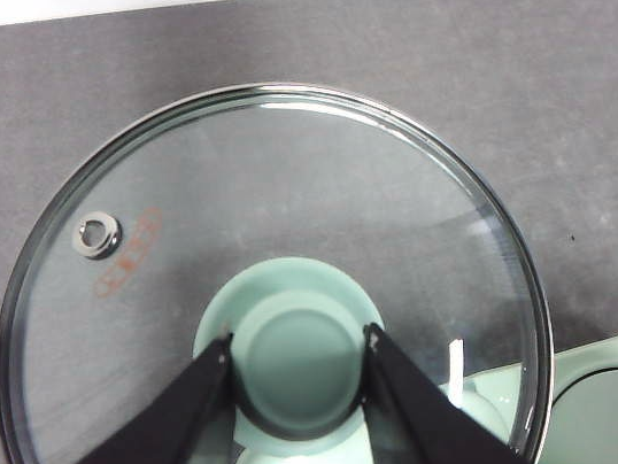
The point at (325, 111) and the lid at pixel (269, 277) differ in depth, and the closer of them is the lid at pixel (269, 277).
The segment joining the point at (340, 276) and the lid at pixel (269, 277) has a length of 1.7 centimetres.
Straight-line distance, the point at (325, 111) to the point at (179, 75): 33.8 centimetres.
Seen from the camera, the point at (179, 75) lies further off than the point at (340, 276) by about 33.4 centimetres.
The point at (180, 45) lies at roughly 46.5 centimetres from the camera.
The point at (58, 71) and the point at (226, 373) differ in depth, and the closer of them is the point at (226, 373).
